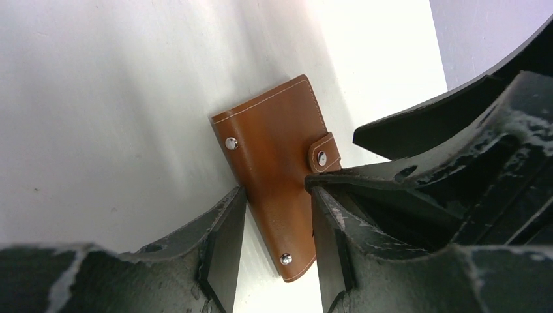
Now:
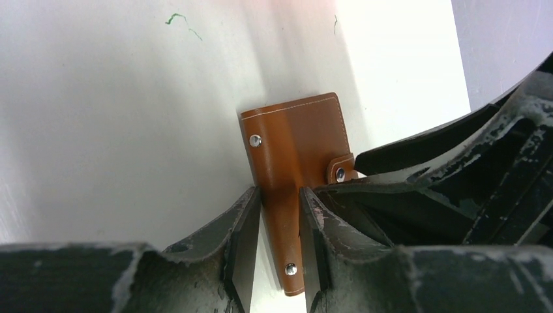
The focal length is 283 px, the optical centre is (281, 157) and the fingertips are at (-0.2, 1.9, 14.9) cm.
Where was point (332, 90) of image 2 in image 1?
[302, 71]
